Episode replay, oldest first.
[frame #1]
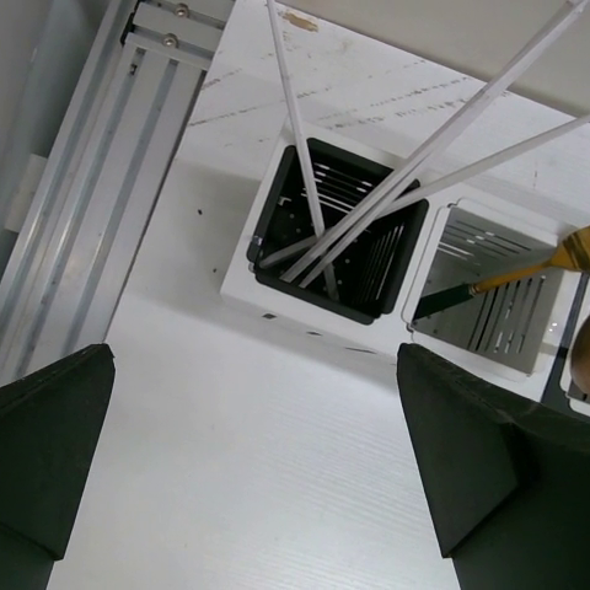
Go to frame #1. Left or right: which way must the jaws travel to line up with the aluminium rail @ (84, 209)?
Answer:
left
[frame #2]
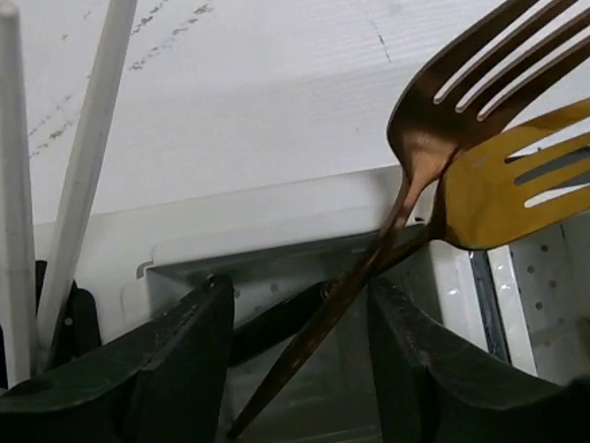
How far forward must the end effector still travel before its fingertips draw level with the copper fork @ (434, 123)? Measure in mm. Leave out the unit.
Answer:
18
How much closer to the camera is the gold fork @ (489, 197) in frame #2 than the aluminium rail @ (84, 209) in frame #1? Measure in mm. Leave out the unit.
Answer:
278
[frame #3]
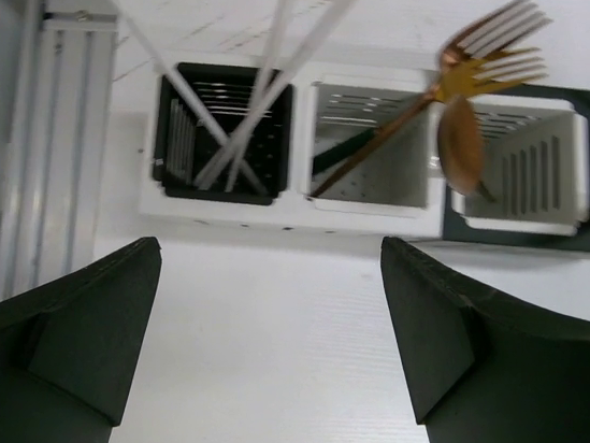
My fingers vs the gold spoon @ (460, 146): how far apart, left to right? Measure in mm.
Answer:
right by 86
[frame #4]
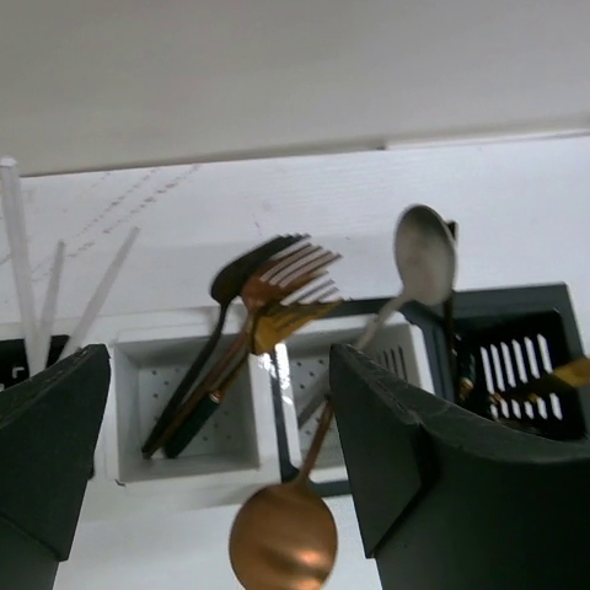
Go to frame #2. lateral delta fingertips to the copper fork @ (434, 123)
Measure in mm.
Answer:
right by 34
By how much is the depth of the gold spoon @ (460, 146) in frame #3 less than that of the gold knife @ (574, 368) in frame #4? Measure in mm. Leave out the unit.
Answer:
77
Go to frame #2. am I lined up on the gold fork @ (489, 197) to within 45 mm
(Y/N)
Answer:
N
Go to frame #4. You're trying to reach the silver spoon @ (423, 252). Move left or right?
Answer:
right
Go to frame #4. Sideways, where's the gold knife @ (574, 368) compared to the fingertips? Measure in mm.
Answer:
right by 197
